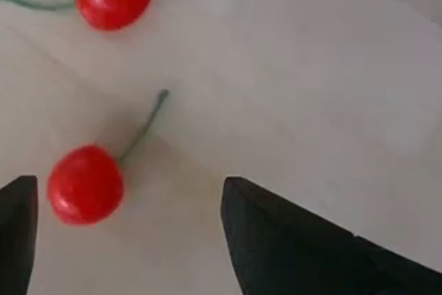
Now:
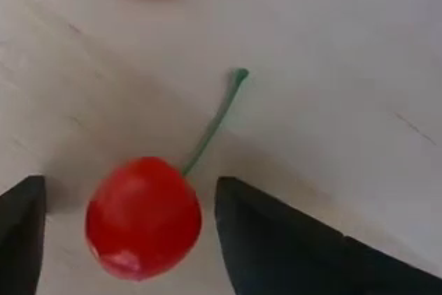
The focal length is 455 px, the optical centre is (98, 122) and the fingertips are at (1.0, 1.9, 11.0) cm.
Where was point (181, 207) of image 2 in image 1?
[111, 179]
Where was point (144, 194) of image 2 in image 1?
[84, 169]
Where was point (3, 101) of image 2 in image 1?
[2, 105]
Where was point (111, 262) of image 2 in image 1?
[62, 212]
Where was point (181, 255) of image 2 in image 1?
[111, 210]
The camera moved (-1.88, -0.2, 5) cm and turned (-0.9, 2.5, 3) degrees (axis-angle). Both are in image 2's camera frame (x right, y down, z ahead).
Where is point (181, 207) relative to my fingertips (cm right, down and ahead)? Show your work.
Same point in image 1: (111, 179)
Lens distortion: small
Without the rotation = (111, 179) rotated by (0.9, -2.5, -3) degrees = (94, 171)
Shift in x = 94 - 181 = -87 px
Pixels from centre = 94 - 98 = -4 px
Depth = (focal length · move right - pixels from centre · move ahead) / shift = (455 · (-1.88) - (-4) · 5) / (-87) = (-855.4 - (-20)) / (-87) = -835.4 / (-87) = 9.6 cm
Right of the camera = (x - centre x) · depth / focal length = (181 - 98) · 9.6 / 455 = 1.8 cm
Down from the camera = (y - centre y) · depth / focal length = (207 - 122) · 9.6 / 455 = 1.8 cm
Offset = (right, down, depth) - fingertips = (1.8, 1.8, 9.6) - (1.0, 1.9, 11.0) = (0.8, -0.1, -1.4) cm
Between the fingers? yes
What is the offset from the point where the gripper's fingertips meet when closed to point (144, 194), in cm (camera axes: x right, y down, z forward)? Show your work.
Same point in image 1: (84, 169)
Lens distortion: small
Without the rotation = (84, 169) rotated by (0.9, -2.5, -3) degrees = (66, 163)
Shift in x = 66 - 144 = -78 px
Pixels from centre = 66 - 98 = -32 px
Depth = (focal length · move right - pixels from centre · move ahead) / shift = (455 · (-1.88) - (-32) · 5) / (-78) = (-855.4 - (-160)) / (-78) = -695.4 / (-78) = 8.9 cm
Right of the camera = (x - centre x) · depth / focal length = (144 - 98) · 8.9 / 455 = 0.9 cm
Down from the camera = (y - centre y) · depth / focal length = (194 - 122) · 8.9 / 455 = 1.4 cm
Offset = (right, down, depth) - fingertips = (0.9, 1.4, 8.9) - (1.0, 1.9, 11.0) = (-0.1, -0.5, -2.1) cm
Between the fingers? maybe
